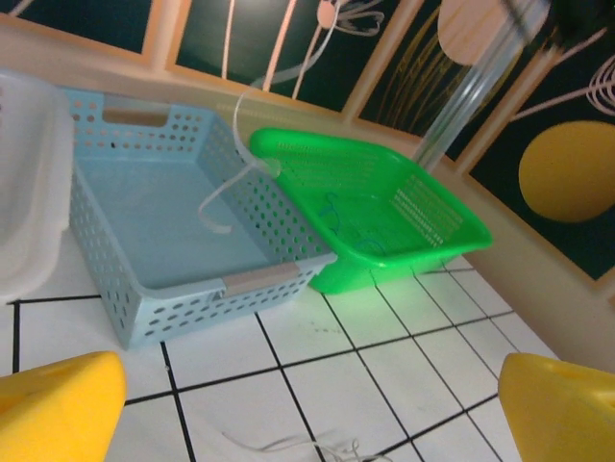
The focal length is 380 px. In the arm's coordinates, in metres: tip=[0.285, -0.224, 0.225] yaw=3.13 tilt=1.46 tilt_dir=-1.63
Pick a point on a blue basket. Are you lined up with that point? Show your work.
Blue basket: at (193, 308)
Going straight down, the gripper lands: below the image
Gap right in the image: about -0.023 m
Gap up in the image: about 0.163 m
Image right, in the arm's axes = (cos(yaw), sin(yaw)) = (cos(3.13), sin(3.13)) = (-1.000, 0.012)
Image up, in the arm's axes = (-sin(yaw), cos(yaw)) = (-0.012, -1.000)
Move = gap right * image right + gap up * image up = -0.023 * (-1.000, 0.012) + 0.163 * (-0.012, -1.000) = (0.021, -0.163) m
New position = tip + move = (0.285, -0.224) + (0.021, -0.163) = (0.306, -0.387) m
Distance to move = sqrt(0.021^2 + (-0.163)^2) = 0.164 m
Lined up (within 0.02 m)? 0.164 >= 0.02, so no
